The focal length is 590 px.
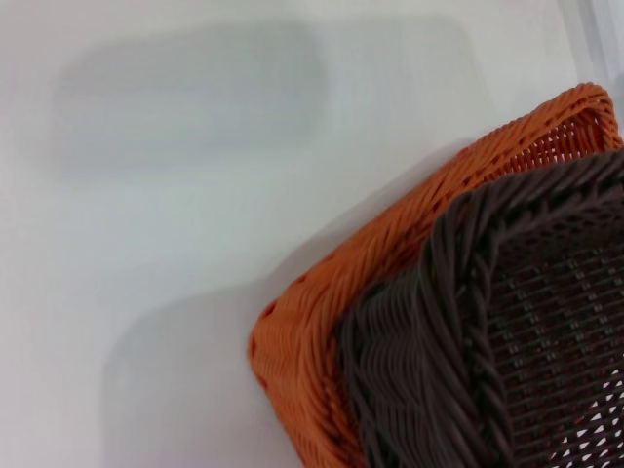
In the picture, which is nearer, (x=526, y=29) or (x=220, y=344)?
(x=220, y=344)

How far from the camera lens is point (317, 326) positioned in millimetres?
225

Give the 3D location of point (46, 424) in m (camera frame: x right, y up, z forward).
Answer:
(-0.115, -0.080, 0.251)

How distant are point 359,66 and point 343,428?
0.704ft

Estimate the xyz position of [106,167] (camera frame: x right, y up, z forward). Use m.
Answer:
(-0.093, 0.030, 0.262)

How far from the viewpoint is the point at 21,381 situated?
244 millimetres

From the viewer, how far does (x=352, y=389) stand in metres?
0.227

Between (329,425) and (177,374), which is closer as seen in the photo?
(329,425)

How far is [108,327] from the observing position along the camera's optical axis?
0.266 m

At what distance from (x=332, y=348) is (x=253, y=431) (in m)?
0.115

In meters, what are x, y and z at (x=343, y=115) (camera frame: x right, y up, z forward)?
(0.015, 0.071, 0.347)

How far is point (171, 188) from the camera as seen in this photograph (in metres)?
0.281

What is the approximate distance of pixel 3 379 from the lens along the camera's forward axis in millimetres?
240

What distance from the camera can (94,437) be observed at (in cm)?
26.4

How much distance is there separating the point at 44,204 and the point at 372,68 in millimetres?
206

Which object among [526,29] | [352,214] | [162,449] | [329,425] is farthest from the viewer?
[526,29]

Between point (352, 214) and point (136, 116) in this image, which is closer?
point (136, 116)

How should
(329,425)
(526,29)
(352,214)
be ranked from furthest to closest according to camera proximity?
(526,29) → (352,214) → (329,425)

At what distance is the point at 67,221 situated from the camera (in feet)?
0.828

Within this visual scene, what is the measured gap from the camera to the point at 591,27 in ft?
1.725

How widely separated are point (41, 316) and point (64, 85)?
3.81 inches

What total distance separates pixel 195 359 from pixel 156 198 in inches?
3.22

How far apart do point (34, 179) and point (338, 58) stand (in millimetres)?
180
